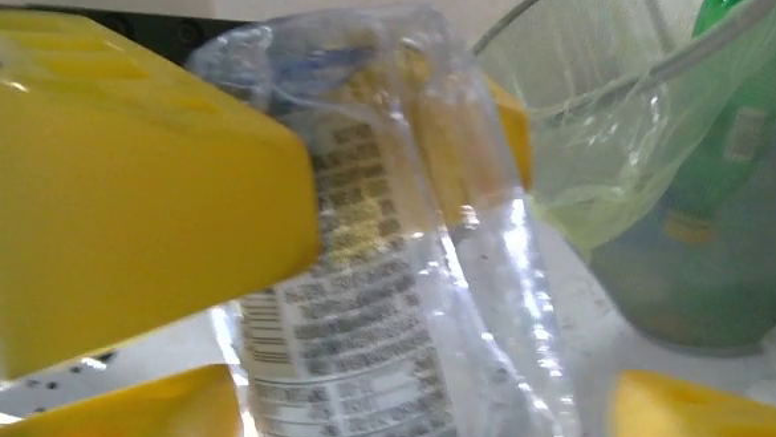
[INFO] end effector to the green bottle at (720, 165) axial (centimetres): 22
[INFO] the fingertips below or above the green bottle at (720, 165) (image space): below
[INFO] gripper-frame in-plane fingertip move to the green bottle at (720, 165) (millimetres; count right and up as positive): [175, -43]
